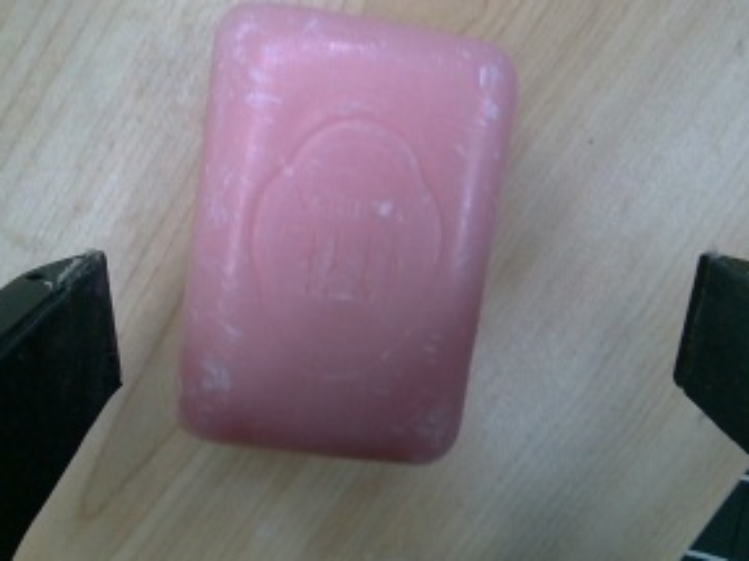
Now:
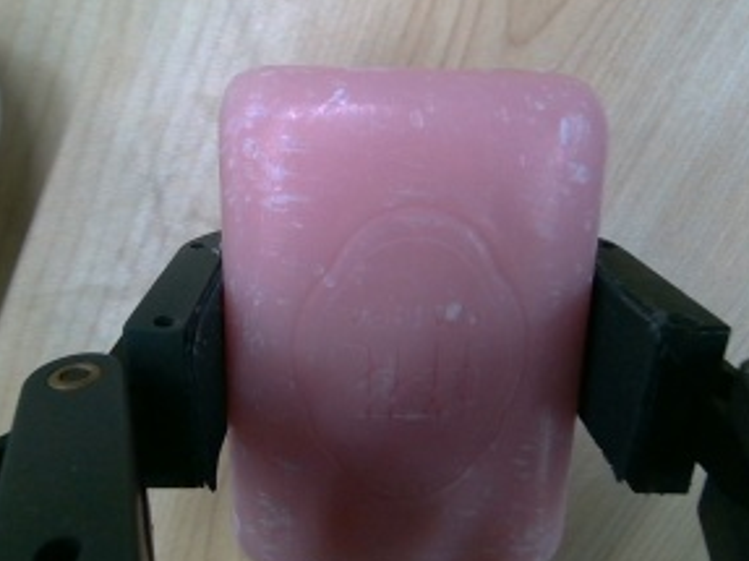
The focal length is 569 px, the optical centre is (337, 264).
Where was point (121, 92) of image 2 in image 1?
out of view
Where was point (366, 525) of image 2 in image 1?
moved
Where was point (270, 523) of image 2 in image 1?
moved
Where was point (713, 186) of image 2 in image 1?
[533, 273]
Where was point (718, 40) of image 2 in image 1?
[547, 134]
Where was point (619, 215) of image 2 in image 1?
hidden
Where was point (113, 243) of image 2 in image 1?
out of view
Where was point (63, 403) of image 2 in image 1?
on the gripper
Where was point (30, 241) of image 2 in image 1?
out of view
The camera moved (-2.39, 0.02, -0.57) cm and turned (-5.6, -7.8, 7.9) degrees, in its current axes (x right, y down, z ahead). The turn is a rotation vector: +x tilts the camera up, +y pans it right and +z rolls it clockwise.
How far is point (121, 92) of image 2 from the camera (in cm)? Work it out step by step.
In image 1: out of view, so can't triangulate
Estimated depth ~ 12.8 cm
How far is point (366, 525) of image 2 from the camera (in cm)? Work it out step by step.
In image 1: it moved, so can't triangulate
Estimated depth ~ 8.3 cm
